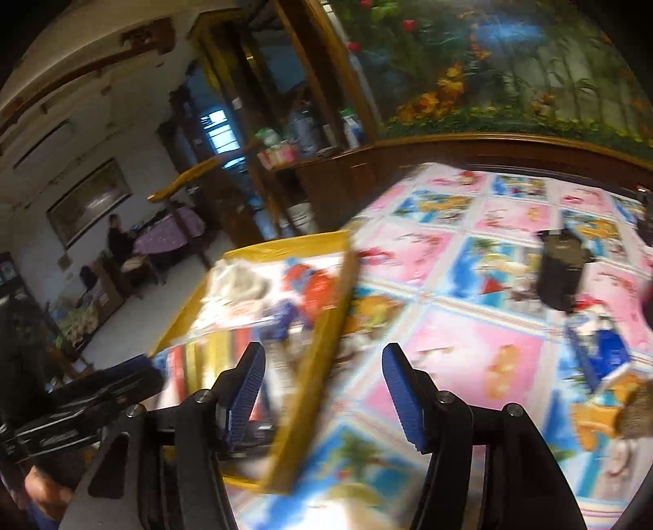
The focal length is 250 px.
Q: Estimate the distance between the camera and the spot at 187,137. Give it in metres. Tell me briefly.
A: Roughly 2.828 meters from the viewpoint.
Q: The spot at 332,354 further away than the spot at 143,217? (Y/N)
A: N.
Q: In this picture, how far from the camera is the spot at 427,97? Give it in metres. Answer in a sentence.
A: That's 0.949 meters.
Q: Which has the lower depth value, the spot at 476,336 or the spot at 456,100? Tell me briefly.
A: the spot at 476,336
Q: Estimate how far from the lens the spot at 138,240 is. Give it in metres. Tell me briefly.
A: Maybe 2.680 meters.
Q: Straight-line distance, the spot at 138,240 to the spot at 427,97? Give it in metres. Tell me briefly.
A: Just about 3.493 meters.
